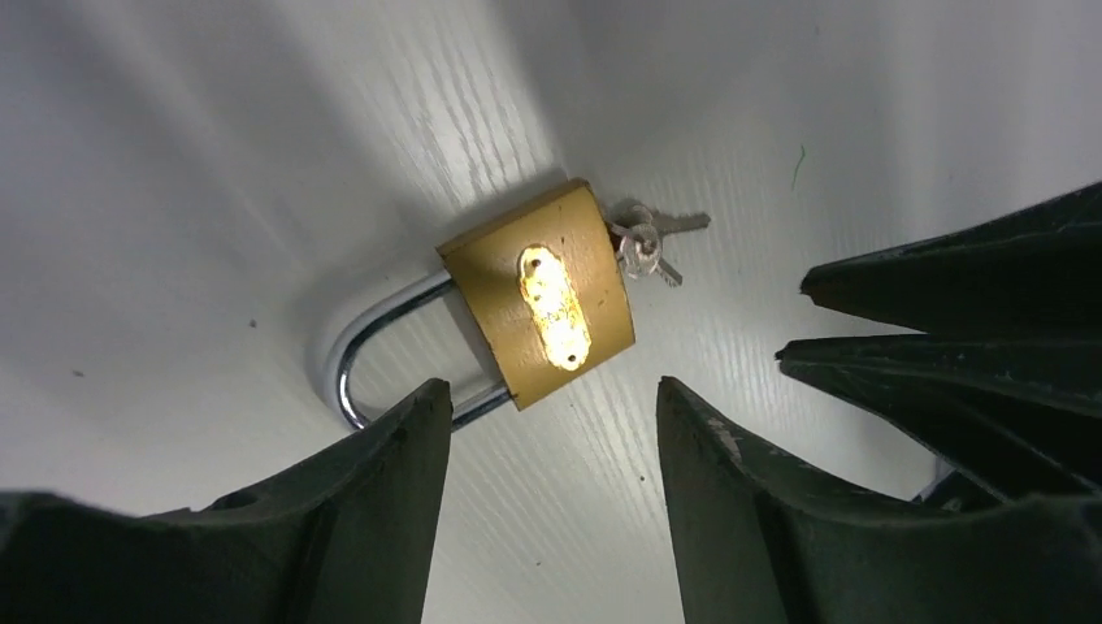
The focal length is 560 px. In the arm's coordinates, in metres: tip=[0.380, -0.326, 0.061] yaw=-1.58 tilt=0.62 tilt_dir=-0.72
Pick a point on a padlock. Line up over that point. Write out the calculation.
Padlock: pixel (529, 267)
Spot straight below the gripper: (509, 334)
Gap right in the picture: about 0.008 m
Gap up in the picture: about 0.021 m
Picture right, in the arm's axes = (cos(yaw), sin(yaw)) = (cos(-1.58), sin(-1.58)) = (-0.009, -1.000)
Picture up, in the arm's axes = (-sin(yaw), cos(yaw)) = (1.000, -0.009)
Move = gap right * picture right + gap up * picture up = 0.008 * (-0.009, -1.000) + 0.021 * (1.000, -0.009) = (0.021, -0.008) m
New position = tip + move = (0.380, -0.326) + (0.021, -0.008) = (0.401, -0.334) m
Distance to move = sqrt(0.021^2 + (-0.008)^2) = 0.022 m
Lined up before the move (within 0.02 m)? 0.022 >= 0.02, so no
